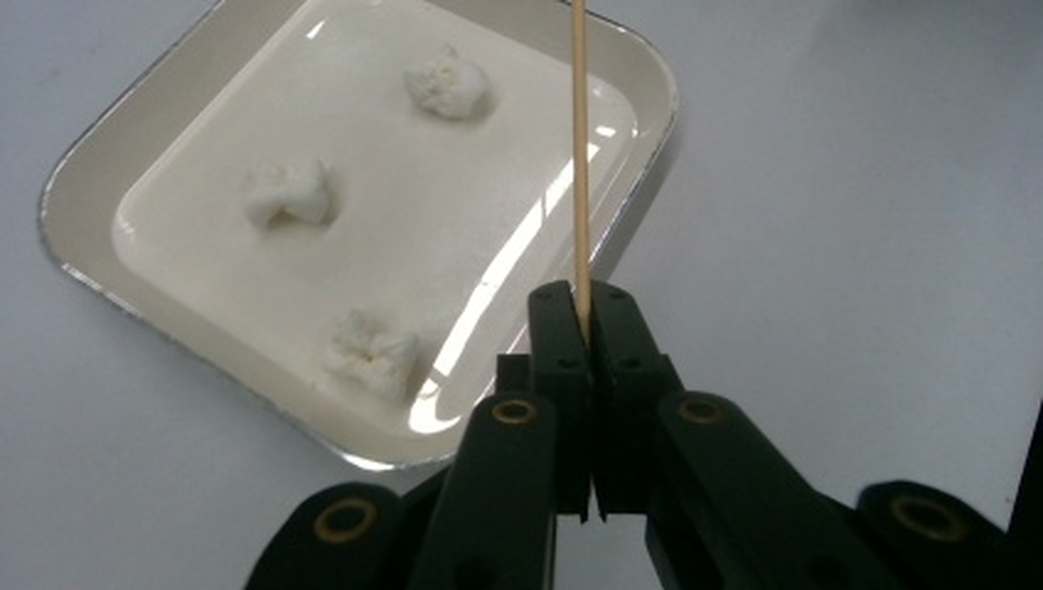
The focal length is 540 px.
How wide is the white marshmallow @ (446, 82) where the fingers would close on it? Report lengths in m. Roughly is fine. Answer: 0.02m
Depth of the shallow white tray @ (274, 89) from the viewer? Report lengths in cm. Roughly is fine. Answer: 18cm
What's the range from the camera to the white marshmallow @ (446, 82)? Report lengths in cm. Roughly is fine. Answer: 17cm
